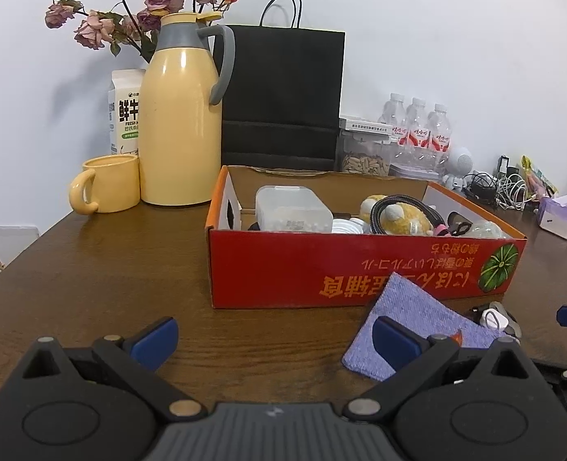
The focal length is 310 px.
Query: Given the spot at pixel 199,36 and the spot at pixel 236,56, return the one farther from the camera.
Result: The spot at pixel 236,56
Query: How far is the spot at pixel 309,259 from me, looking through this camera? Roughly is fine. Say it as you would aloud.
Result: Twenty-three centimetres
Query: Next: the spot at pixel 204,32 or the spot at pixel 283,102, which is closer to the camera?
Result: The spot at pixel 204,32
Query: distance from camera to the spot at pixel 441,378? Roughly is fine. Say it as you would aloud.
Result: Eight centimetres
Query: distance camera the spot at pixel 188,139
Roughly is fine. Say it as you would aloud.
Result: Forty-three centimetres
Query: Distance between the spot at pixel 309,259 and the spot at pixel 188,139 please
Roughly is fine. Say it as you would aloud.
Result: Thirty centimetres
Query: Based on this photo, what's the distance between the spot at pixel 204,32 and the spot at pixel 283,102? Roughly is fine. Say it as you would aloud.
Result: Twenty-two centimetres
